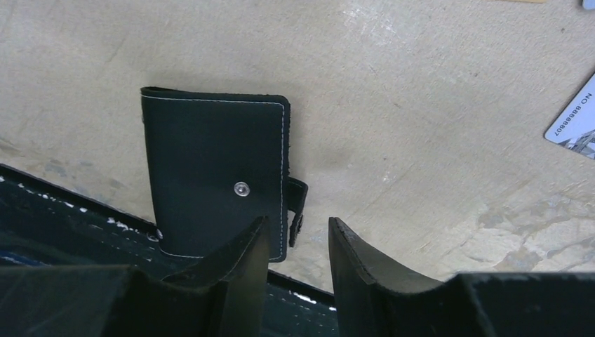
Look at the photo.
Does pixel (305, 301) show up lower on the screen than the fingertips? Yes.
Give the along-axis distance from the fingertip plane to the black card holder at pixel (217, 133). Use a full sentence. Only counting the approach direction, the black card holder at pixel (217, 133) is forward of the fingertip plane by 1.5 in.
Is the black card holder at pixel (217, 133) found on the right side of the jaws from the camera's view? No
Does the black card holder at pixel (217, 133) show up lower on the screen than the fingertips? No.
